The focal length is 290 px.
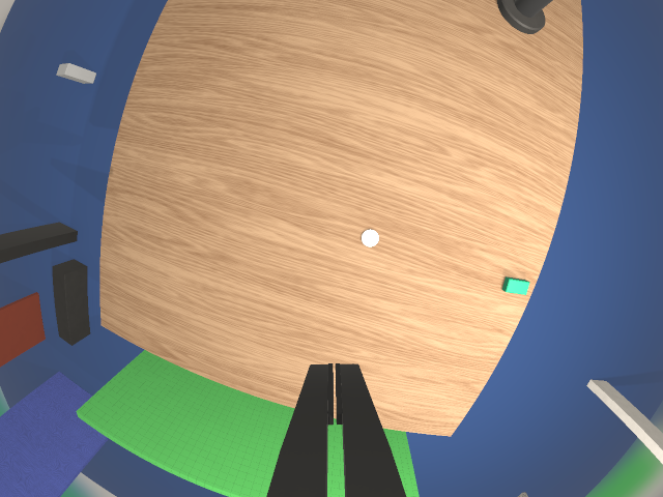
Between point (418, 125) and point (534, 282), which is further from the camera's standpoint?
point (534, 282)

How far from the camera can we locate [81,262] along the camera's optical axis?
1433 mm

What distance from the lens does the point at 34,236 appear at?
1.067 metres

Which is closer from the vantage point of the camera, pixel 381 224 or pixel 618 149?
pixel 381 224

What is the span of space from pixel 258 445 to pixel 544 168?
2.521 feet

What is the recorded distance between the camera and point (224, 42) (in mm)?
347

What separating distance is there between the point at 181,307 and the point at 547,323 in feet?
5.984

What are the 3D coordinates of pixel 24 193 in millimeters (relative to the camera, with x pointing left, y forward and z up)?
(2458, 1363, 443)

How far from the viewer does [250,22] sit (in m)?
0.339

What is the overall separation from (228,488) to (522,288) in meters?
0.632

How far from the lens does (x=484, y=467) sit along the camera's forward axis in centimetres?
162.6

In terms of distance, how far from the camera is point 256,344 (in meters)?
0.440

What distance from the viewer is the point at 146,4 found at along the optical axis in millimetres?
1083

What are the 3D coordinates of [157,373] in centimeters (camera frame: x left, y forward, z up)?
(45.4, 62.0, -32.7)

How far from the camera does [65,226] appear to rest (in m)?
1.371

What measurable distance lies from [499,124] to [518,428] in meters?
2.205

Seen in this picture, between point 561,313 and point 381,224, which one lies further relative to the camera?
point 561,313
